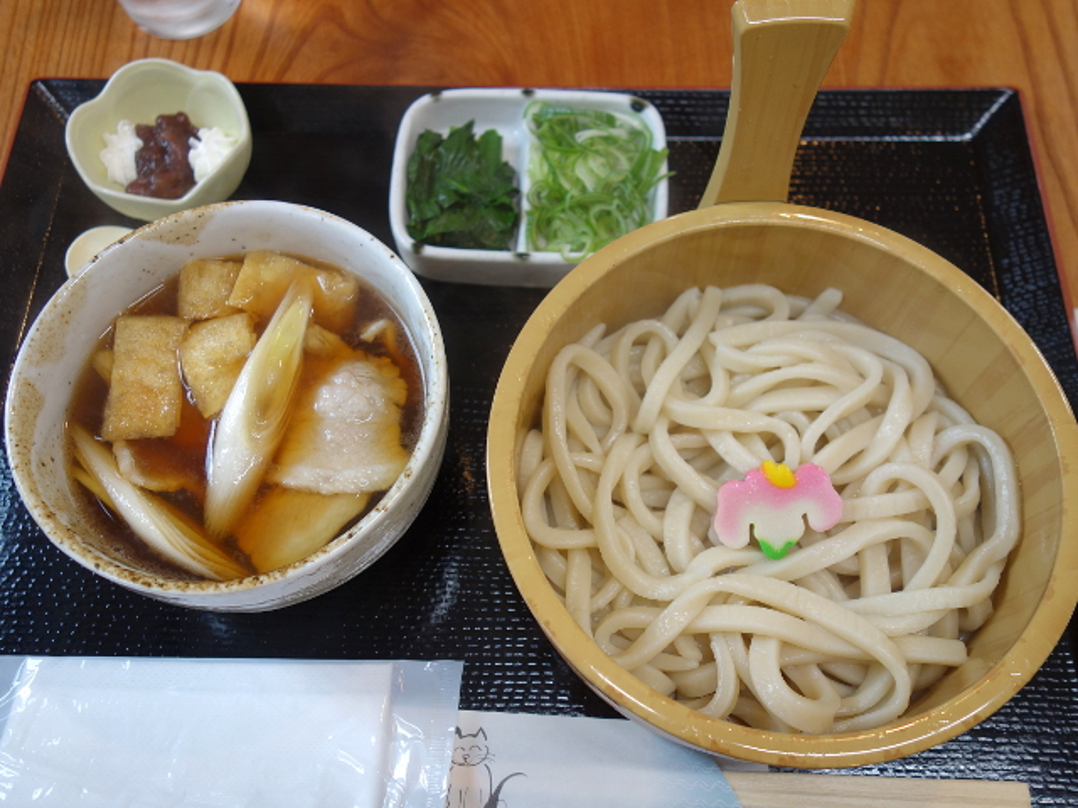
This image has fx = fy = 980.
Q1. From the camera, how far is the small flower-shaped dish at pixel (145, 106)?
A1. Its depth is about 0.398 metres.

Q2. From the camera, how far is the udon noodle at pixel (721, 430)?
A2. Its depth is about 0.311 metres.

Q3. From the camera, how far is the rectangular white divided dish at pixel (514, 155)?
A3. Its depth is about 0.409 metres.

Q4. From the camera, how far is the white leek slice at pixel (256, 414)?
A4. Its depth is about 0.307 metres.

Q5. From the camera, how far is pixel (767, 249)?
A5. Its depth is about 0.322 metres.

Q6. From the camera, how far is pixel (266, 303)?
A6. Its depth is about 0.325 metres.

